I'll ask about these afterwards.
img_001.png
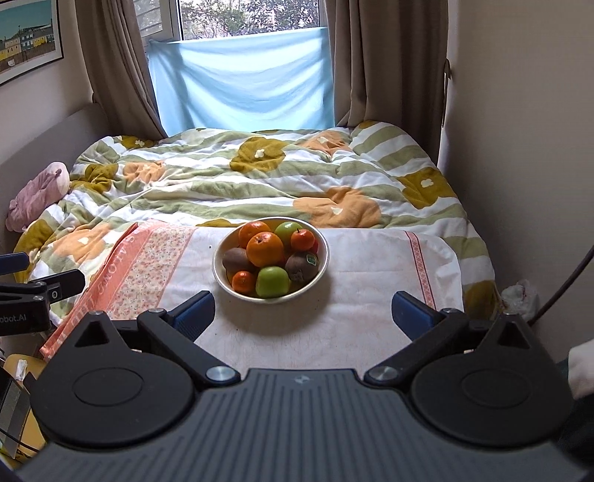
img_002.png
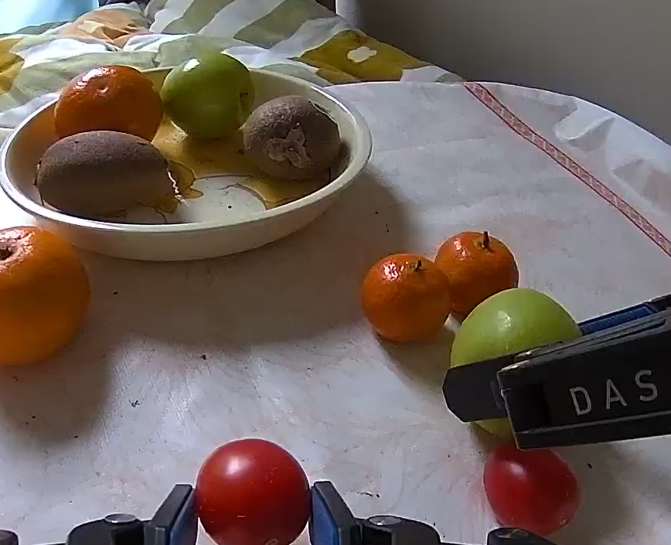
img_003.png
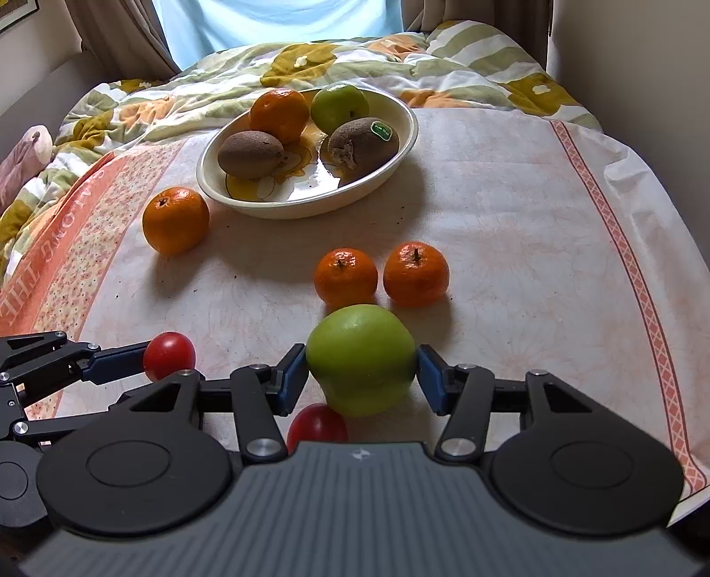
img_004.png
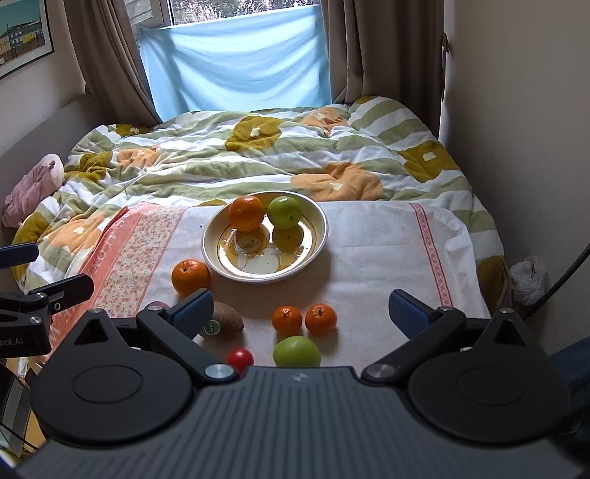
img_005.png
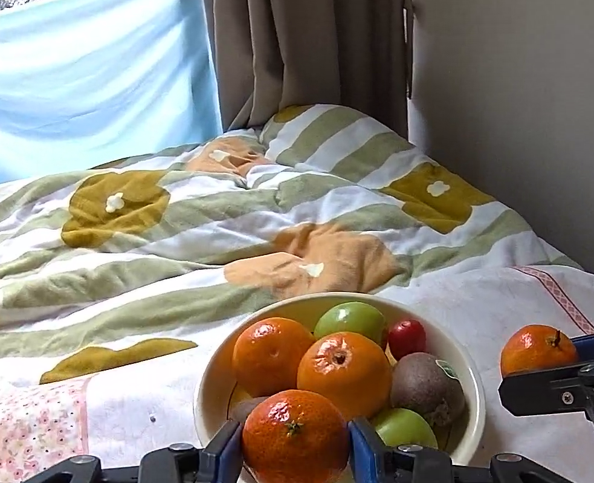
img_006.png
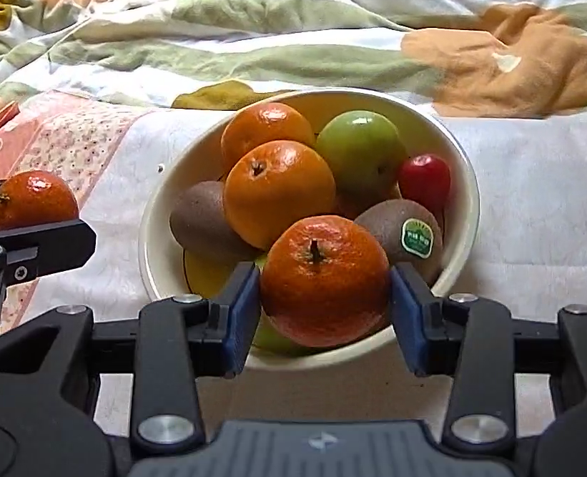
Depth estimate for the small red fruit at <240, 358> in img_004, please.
about 11 inches
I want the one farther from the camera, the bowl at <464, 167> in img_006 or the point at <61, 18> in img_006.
the point at <61, 18> in img_006
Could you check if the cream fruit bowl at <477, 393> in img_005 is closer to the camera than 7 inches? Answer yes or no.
no
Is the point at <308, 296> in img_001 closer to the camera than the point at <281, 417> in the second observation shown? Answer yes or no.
no
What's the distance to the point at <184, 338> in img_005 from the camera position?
about 25 inches
